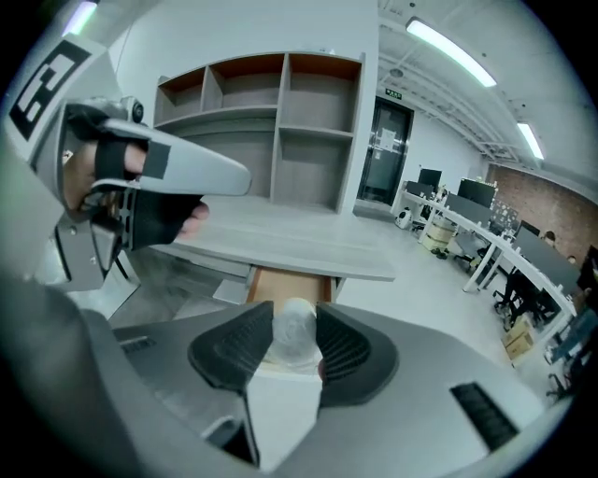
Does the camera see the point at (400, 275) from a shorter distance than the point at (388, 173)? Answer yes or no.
Yes
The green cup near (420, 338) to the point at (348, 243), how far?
Green cup not visible
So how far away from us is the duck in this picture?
Can't see any duck
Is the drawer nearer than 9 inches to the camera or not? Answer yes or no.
No
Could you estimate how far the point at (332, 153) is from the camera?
Approximately 20.5 inches
